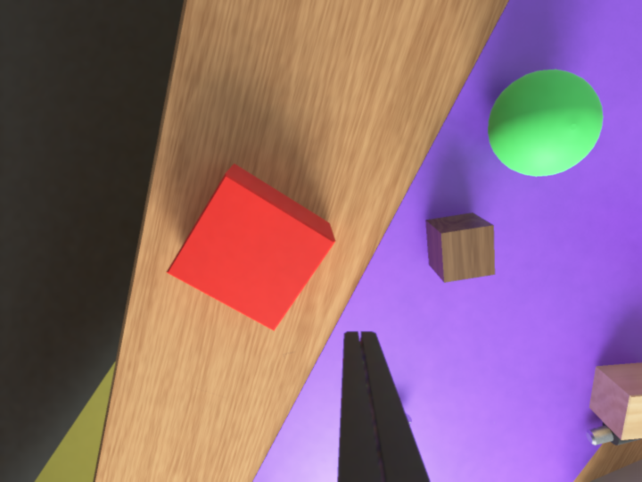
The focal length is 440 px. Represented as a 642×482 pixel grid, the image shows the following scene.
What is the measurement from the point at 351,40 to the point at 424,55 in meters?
0.037

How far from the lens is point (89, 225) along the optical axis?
67.7 centimetres

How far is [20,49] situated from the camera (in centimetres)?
40.0

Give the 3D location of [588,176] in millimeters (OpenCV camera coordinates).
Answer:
(147, -35, 244)

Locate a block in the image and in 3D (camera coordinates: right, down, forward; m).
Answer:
(252,248), at (-0.032, 0.004, 0.207)

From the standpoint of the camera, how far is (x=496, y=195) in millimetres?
243

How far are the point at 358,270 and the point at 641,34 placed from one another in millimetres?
187

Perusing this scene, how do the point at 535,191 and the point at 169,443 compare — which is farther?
the point at 169,443

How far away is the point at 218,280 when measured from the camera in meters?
0.211

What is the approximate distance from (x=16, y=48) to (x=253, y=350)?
35.5 centimetres

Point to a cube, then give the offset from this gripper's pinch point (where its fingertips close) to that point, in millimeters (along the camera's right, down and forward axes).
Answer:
(460, 246), offset (60, -22, 107)

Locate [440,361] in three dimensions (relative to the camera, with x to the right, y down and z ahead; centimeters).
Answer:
(7.3, 7.4, 27.3)

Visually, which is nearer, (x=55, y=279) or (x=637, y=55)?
(x=637, y=55)

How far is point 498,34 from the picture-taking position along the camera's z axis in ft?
0.718

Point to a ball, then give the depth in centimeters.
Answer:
(545,122), 18.8 centimeters

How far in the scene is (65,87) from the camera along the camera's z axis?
0.498 meters

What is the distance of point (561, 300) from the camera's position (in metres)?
0.266

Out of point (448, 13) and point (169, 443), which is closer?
point (448, 13)

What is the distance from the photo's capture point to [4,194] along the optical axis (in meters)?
0.435

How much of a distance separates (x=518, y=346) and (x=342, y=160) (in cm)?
15.9
